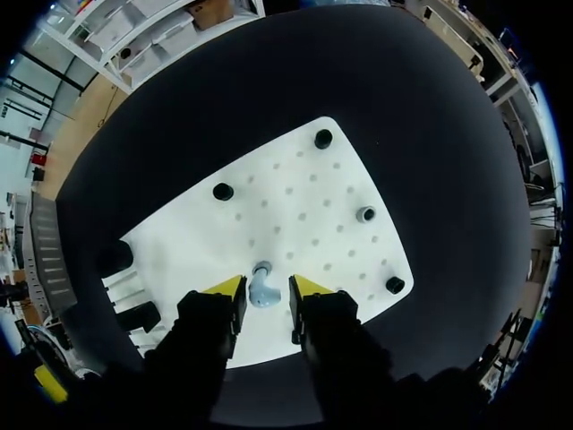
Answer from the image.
1. The point at [246, 244] to the board near [304, 205], how far? Tell me briefly.
Roughly 49 mm.
2. I need the actual distance from the point at [158, 319] to the point at [208, 279], not the on-screen one. Tell me briefly.
I'd say 72 mm.
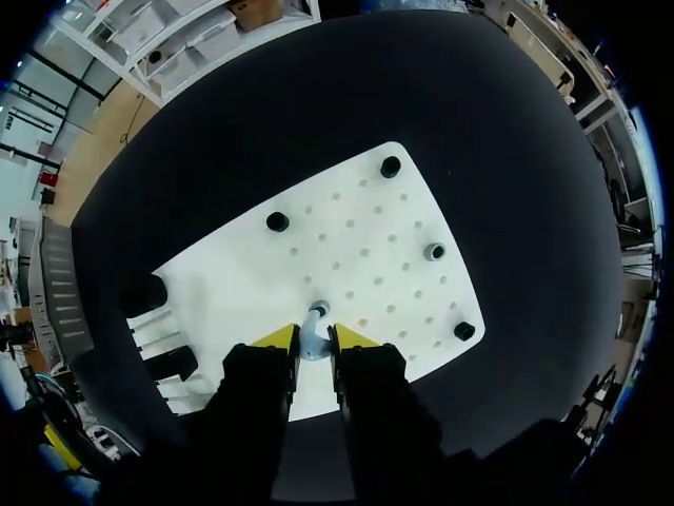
3. The earbud near [314, 312] to the board among black pegs near [258, 259], how far? Tell me briefly.
Roughly 51 mm.
4. I need the actual distance from the point at [172, 122] to the point at [463, 305], not the on-screen one. Tell me briefly.
I'd say 314 mm.
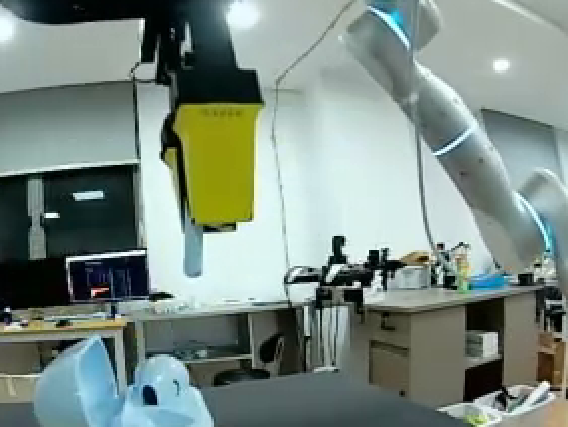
5. The point at [33, 357] to the point at [71, 33], how far? Tell me briefly.
Roughly 2061 mm.
6. I need the actual distance from the point at [178, 113] to the point at [347, 200], not the on-screen one. Tell me briefly.
I'd say 3003 mm.
